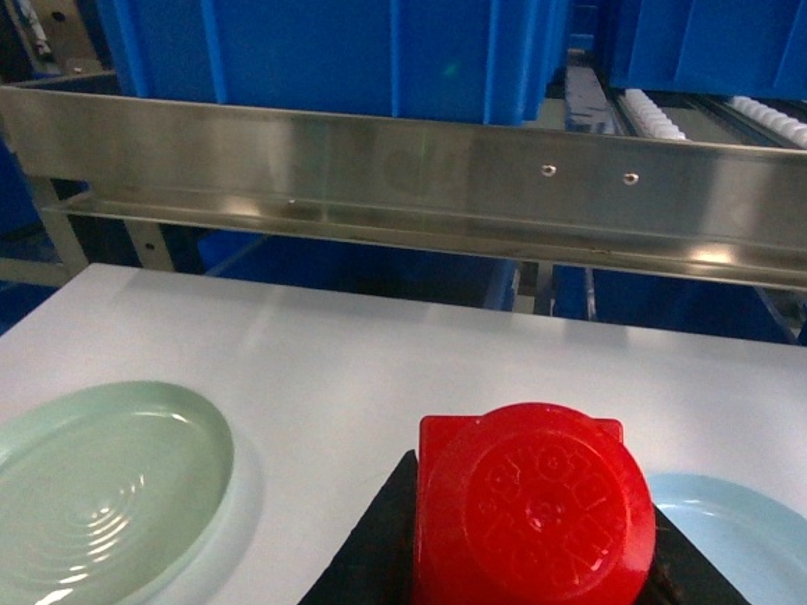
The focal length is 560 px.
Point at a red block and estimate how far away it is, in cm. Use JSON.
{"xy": [536, 525], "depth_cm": 6.8}
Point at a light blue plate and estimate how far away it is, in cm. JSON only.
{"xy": [786, 566], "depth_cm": 33.0}
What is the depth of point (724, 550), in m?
0.338
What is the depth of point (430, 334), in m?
0.494
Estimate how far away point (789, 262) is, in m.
0.413
